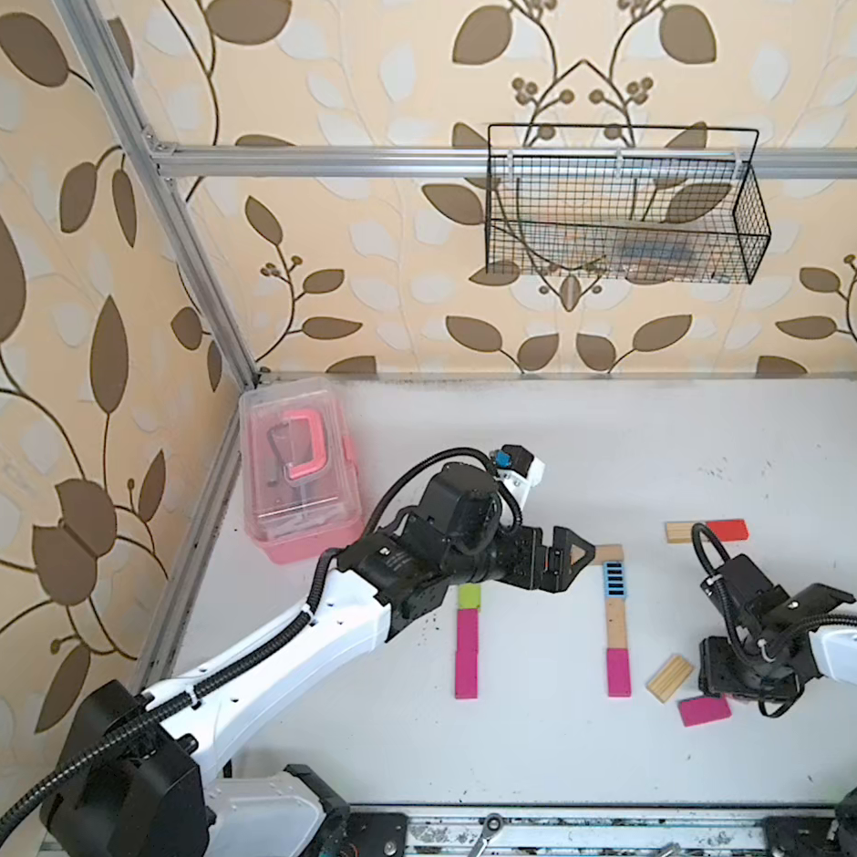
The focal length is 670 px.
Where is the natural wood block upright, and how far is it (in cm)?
(615, 608), 93.5 cm
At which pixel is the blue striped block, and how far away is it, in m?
(616, 578), 0.956 m
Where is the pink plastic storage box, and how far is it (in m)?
(302, 490), 0.969 m
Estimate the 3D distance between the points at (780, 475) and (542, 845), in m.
0.66
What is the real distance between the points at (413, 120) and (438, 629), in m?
0.69
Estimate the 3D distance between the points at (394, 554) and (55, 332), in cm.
52.8
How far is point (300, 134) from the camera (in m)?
0.93
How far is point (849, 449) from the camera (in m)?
1.14
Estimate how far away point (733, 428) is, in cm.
116.1
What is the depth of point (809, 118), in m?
0.90
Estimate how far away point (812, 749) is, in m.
0.82
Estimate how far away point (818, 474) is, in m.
1.10
